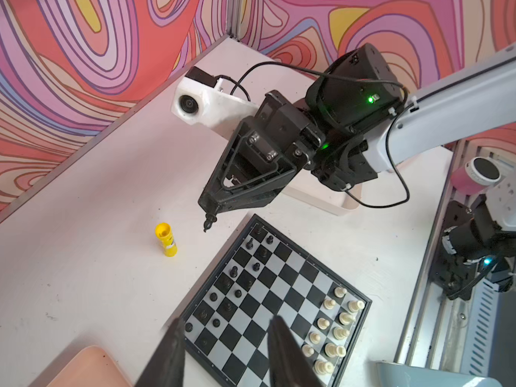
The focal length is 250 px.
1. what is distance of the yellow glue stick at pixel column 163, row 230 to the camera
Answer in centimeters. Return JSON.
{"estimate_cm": 41.0}
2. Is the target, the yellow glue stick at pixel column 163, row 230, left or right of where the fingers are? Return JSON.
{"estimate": "left"}
